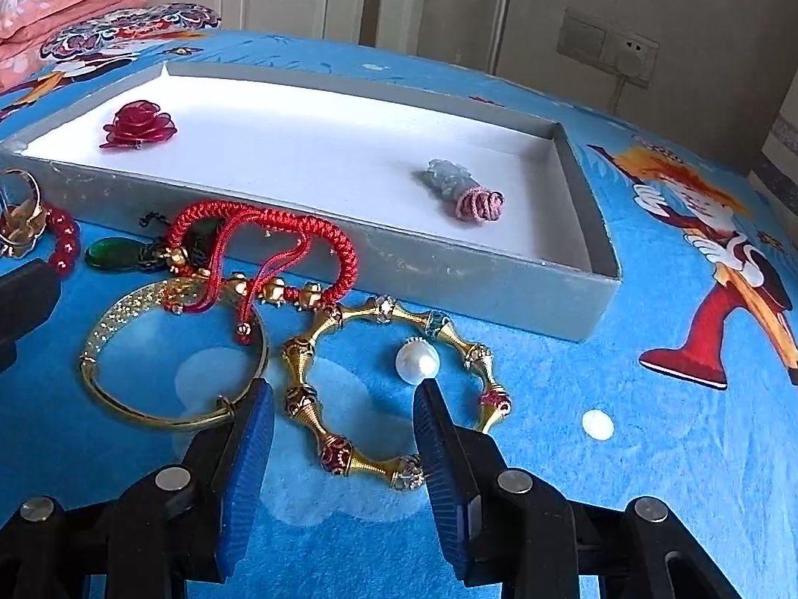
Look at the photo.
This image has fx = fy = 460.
**Question:** If this photo were rotated 90 degrees counterclockwise, would the red rose ornament end up below or above the pearl?
**Answer:** below

**Question:** Suppose a cable pulls the pearl and the red rose ornament toward the lens at the same speed. Does the red rose ornament arrive first?
**Answer:** no

**Question:** To pass between the pearl and the red rose ornament without going around either, which side of the red rose ornament should the fingers skim past, left or right?
**Answer:** right

**Question:** Measuring distance in pixels from the image's bottom edge, which of the red rose ornament or the pearl is closer?
**Answer:** the pearl

**Question:** If the photo were read like a map with north at the top, which of the red rose ornament or the pearl would be further south?
**Answer:** the pearl

**Question:** From one position equally far from both, which of the red rose ornament or the pearl would only fit entirely in the frame at a wider zoom?
**Answer:** the red rose ornament

